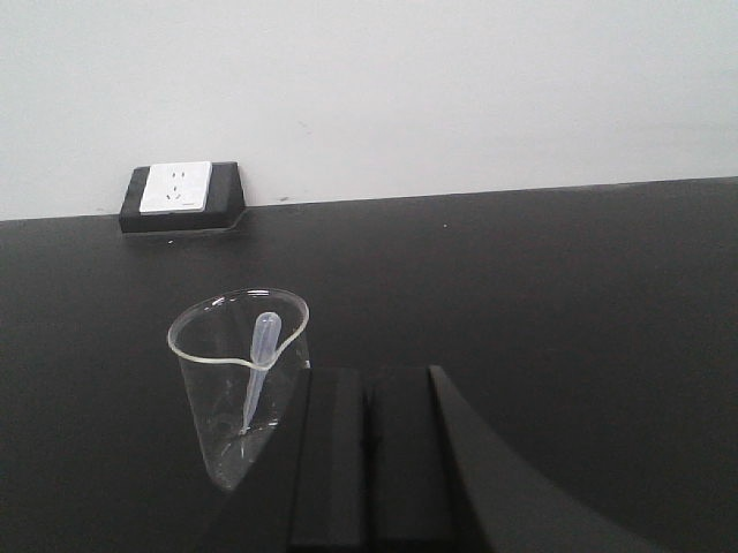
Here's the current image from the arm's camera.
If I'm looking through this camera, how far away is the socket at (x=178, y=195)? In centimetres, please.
It's about 76.9 cm away.
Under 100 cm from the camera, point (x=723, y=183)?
Yep.
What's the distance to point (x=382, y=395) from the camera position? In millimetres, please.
Close to 104 mm.
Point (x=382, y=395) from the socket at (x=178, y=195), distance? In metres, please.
approx 0.722 m
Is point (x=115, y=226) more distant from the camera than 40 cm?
Yep.
